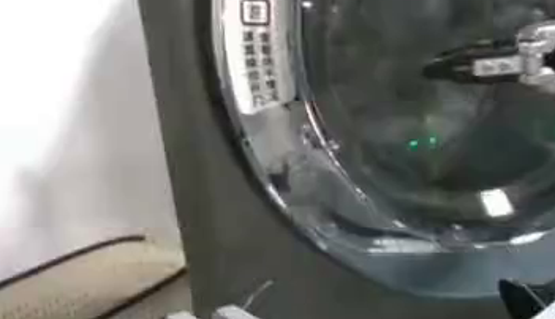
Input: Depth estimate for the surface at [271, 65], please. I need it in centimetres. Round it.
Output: ~50 cm
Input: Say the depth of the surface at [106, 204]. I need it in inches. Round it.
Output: ~51 in
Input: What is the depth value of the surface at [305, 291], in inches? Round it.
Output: ~23 in
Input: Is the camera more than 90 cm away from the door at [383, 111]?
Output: no
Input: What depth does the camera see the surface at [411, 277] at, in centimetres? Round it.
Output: ~52 cm
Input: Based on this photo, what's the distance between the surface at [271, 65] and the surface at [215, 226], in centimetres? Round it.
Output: ~18 cm
